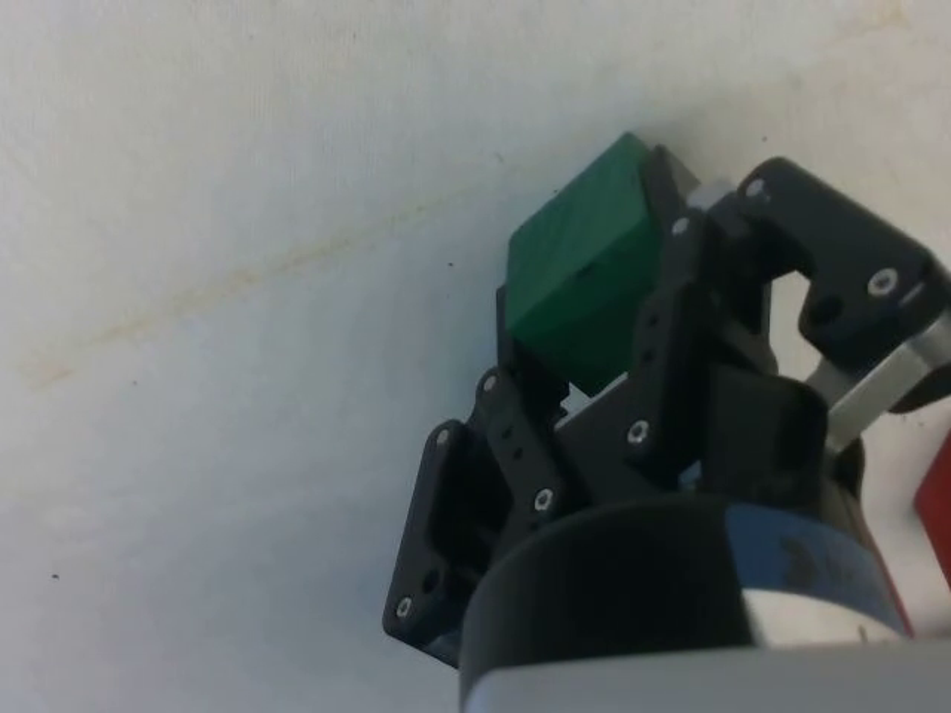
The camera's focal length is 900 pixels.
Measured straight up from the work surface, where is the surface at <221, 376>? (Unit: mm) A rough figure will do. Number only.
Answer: 0
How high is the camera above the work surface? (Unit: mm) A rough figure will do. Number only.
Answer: 240
